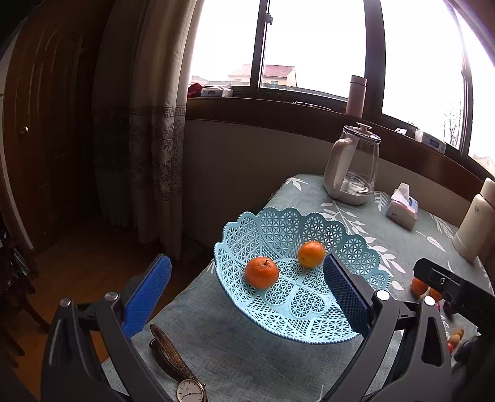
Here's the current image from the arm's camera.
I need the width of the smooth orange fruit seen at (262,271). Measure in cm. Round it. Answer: Something like 4 centimetres.
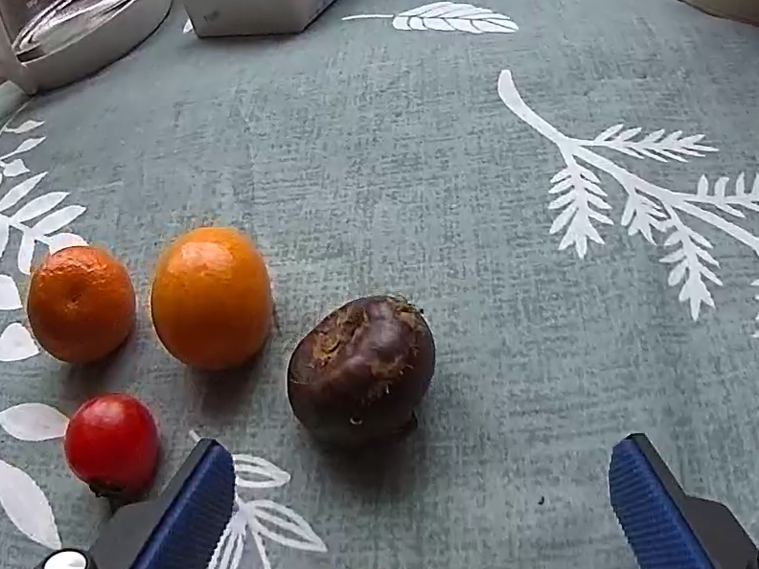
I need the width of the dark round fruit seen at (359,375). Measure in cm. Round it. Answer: Something like 4 centimetres.
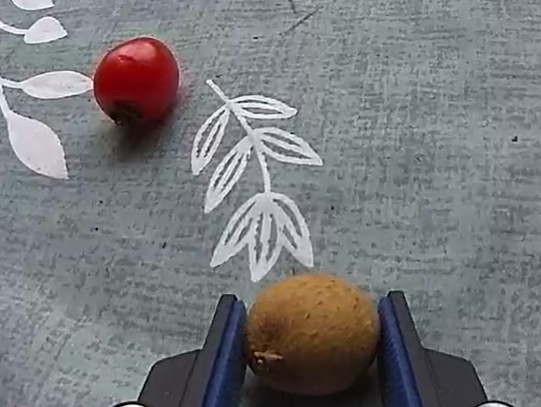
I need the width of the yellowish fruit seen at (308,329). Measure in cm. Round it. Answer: Something like 3 centimetres.
